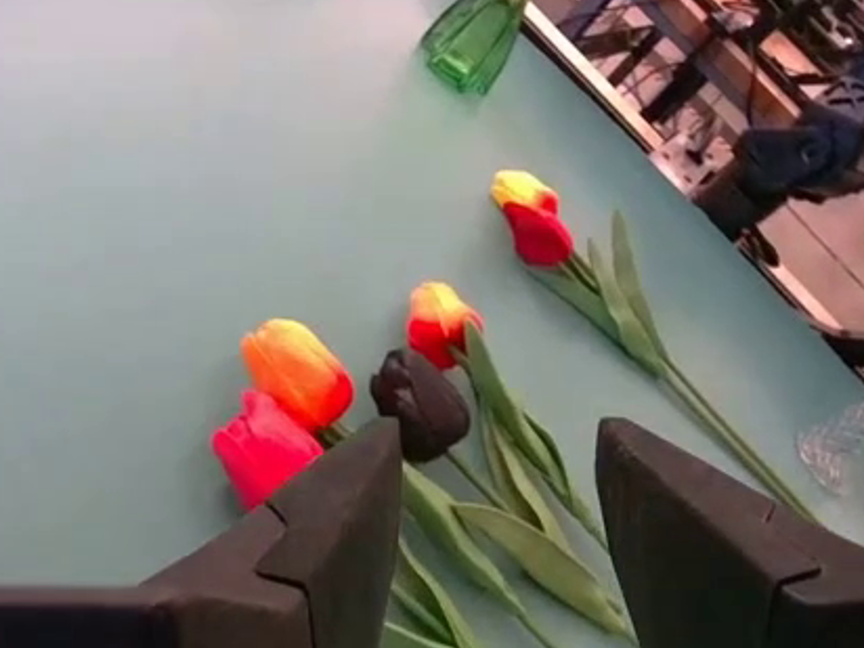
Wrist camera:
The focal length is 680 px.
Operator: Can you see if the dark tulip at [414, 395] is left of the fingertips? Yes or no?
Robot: yes
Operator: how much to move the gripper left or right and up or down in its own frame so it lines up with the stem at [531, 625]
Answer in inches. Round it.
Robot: The gripper should go 1 inch right and 6 inches down.
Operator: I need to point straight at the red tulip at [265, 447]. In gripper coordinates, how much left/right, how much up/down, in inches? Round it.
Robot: It's 3 inches left and 2 inches down.
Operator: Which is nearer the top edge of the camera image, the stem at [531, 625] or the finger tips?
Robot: The finger tips are nearer the top of the camera image than the stem at [531, 625].
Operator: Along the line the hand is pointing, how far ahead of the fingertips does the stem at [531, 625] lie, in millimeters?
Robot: 117 millimeters.
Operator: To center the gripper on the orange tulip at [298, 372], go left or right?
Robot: The orange tulip at [298, 372]? left.
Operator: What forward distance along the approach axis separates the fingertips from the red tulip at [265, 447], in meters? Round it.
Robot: About 0.10 meters.
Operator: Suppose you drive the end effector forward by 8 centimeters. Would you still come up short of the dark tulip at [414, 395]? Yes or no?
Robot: yes
